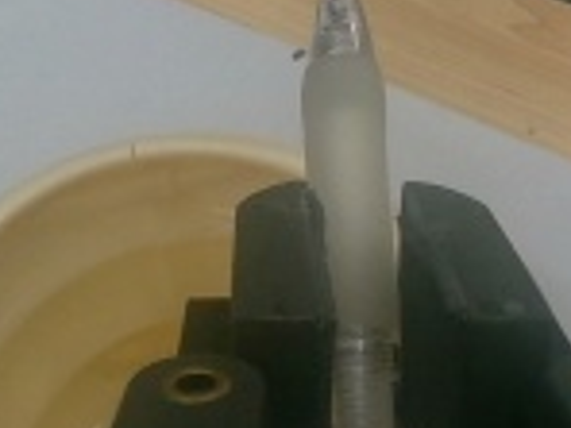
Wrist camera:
How far apart are the surface at <449, 256> and the surface at <48, 59> in real space, point to point? I need it in centimetres. Answer in JSON.
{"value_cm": 24.9}
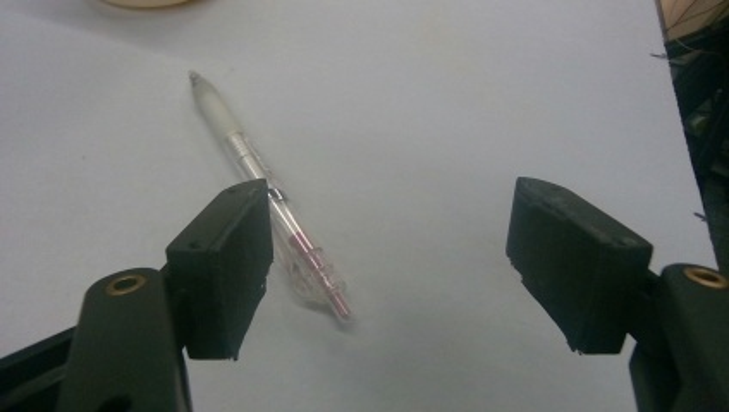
How far apart are the pen at <289, 220> and the surface at <463, 72> in real space, point to point? I need it in centimetres. Answer in JSON.
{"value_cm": 13.8}
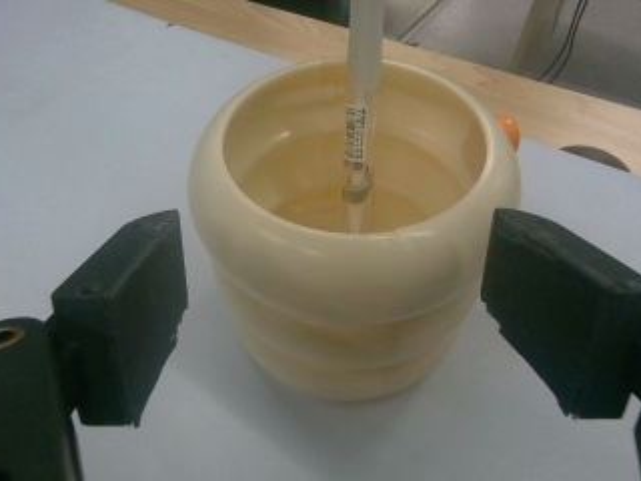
How far apart are the stick at <359, 111> and the pot at <351, 301> in real space, point to point? I need it in centimetres. Answer in JSON.
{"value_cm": 7.2}
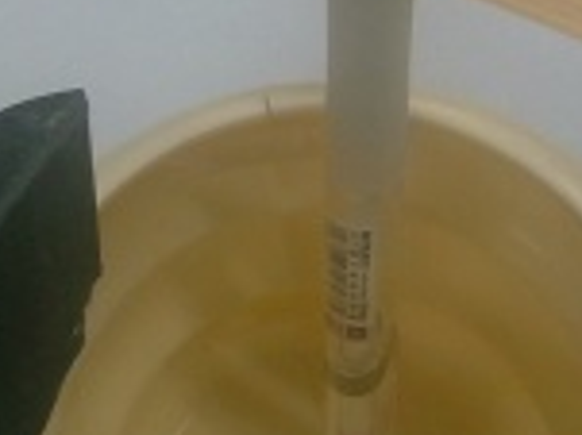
How far apart are the surface at <275, 286> and the pale translucent pen at <368, 78> in real space, point to point? I need it in centimetres. Answer in JSON.
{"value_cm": 7.7}
